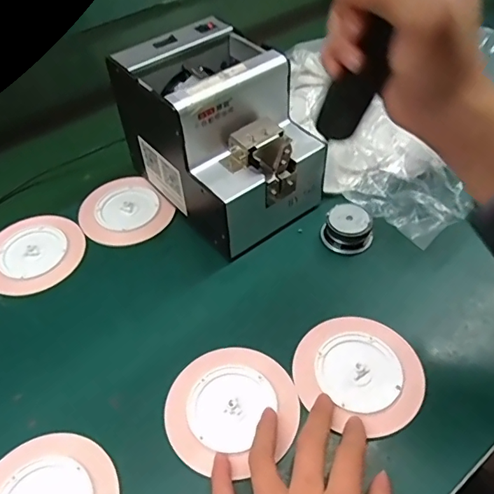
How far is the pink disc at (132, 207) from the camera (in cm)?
52.2
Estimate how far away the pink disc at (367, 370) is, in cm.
39.1
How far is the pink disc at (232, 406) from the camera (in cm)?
37.6
